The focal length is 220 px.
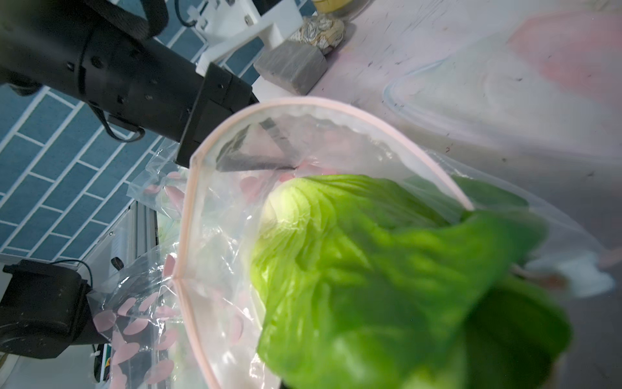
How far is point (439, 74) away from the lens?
0.806 ft

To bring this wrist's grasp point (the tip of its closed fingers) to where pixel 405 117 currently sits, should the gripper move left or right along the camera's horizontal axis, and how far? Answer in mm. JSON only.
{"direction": "right", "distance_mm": 102}

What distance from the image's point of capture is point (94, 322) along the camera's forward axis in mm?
292

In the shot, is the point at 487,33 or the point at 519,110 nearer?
the point at 519,110

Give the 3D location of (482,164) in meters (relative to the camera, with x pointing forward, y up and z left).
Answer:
(0.186, 0.030, -0.143)

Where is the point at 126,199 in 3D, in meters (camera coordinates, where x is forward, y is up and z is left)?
(0.535, 0.006, 0.461)

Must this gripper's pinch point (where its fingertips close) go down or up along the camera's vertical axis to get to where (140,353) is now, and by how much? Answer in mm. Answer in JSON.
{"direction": "down", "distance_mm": 135}

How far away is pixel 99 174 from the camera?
47.7 centimetres

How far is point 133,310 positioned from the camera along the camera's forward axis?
12.24 inches

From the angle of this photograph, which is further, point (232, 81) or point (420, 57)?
point (420, 57)

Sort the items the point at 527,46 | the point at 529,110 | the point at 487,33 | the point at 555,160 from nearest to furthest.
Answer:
1. the point at 555,160
2. the point at 529,110
3. the point at 527,46
4. the point at 487,33

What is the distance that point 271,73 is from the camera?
1.246 feet

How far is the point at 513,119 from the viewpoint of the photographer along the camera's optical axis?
0.618 ft

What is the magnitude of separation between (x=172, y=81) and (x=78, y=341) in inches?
13.62

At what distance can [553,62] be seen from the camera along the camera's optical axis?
191 millimetres

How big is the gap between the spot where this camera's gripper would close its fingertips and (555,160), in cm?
20.8

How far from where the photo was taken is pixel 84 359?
1.209 feet

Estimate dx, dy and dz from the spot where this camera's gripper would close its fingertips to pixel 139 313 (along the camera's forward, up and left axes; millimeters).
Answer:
(211, -96, 247)

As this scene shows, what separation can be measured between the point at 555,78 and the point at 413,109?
0.361 feet

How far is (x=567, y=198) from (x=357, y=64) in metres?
0.28

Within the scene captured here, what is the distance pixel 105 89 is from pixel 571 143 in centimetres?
33.4

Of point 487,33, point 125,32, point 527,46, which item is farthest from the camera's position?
point 487,33

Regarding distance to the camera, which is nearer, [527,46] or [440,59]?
[527,46]

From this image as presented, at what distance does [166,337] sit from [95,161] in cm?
40.6

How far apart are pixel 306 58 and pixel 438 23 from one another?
0.591 feet

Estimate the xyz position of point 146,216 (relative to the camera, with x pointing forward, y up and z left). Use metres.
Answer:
(0.471, -0.030, 0.363)

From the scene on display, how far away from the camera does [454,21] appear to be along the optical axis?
265 mm
